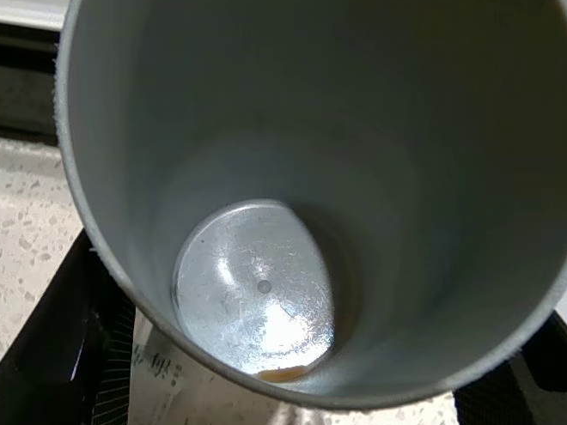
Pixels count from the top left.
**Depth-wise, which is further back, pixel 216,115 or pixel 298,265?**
Pixel 298,265.

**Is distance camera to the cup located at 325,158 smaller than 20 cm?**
Yes.

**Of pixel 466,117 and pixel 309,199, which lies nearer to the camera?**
Pixel 466,117.

